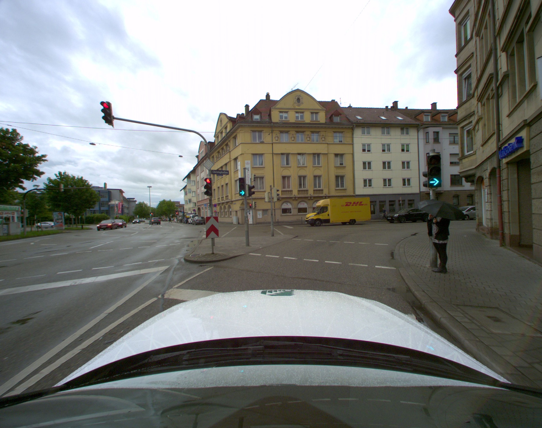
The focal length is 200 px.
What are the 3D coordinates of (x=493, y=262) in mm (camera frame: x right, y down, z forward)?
(5835, 1314, 5405)

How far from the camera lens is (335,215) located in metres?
21.1

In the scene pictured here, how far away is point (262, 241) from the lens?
1054cm

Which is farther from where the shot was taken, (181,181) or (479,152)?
(181,181)

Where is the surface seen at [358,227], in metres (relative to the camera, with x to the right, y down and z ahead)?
(7.25, 1.24, 17.64)

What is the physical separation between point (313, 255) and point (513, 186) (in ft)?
24.1

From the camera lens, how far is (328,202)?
69.3ft

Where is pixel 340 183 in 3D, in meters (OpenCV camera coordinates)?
(9.80, -4.33, 30.30)

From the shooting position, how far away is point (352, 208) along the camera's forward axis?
2135 centimetres

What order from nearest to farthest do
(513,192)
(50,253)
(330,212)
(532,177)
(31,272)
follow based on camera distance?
(532,177)
(31,272)
(513,192)
(50,253)
(330,212)

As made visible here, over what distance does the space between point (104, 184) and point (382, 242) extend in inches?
1238

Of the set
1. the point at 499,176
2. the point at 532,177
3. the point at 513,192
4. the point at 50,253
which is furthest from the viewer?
the point at 50,253

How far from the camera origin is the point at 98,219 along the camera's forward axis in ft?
200

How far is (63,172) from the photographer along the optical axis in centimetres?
3636

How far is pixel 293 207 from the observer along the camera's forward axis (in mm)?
28924

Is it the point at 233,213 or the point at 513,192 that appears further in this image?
the point at 233,213

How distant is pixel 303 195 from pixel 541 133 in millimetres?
24130

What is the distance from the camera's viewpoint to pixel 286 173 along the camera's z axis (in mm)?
28563

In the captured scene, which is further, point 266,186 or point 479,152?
point 266,186

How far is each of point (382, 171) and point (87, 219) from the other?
7917cm

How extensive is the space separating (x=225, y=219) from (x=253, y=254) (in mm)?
28372

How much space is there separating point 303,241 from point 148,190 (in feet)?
190

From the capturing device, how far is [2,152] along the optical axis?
17.8 metres
